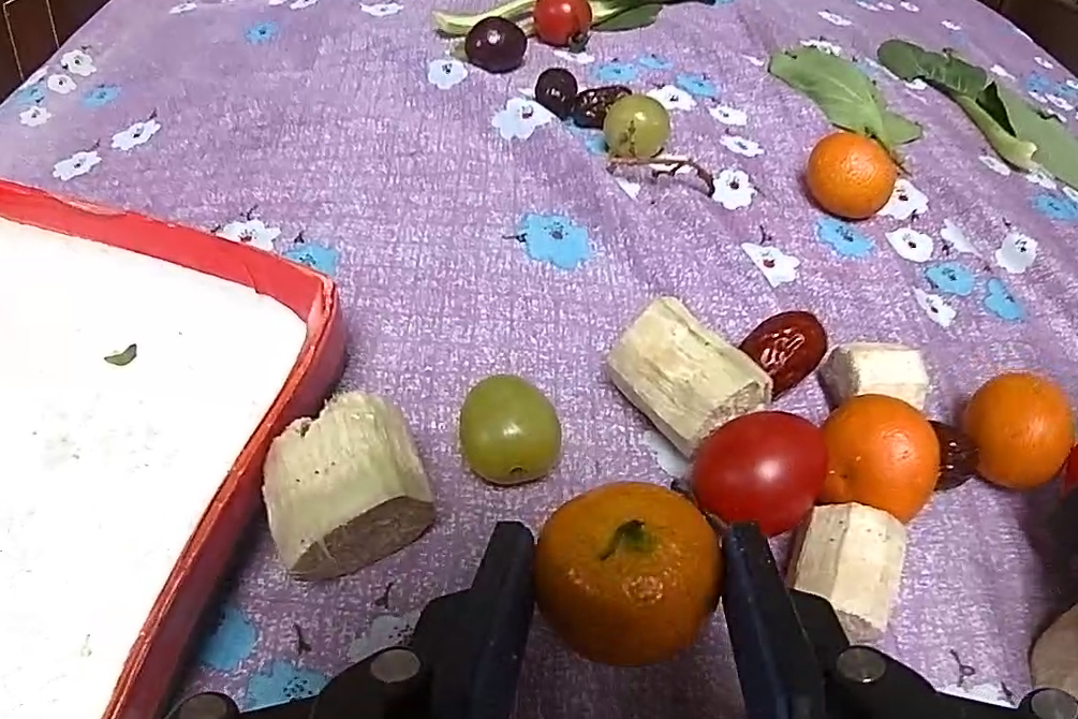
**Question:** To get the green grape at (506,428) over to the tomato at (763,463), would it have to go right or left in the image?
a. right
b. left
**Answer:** a. right

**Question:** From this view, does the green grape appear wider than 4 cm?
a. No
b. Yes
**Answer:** a. No

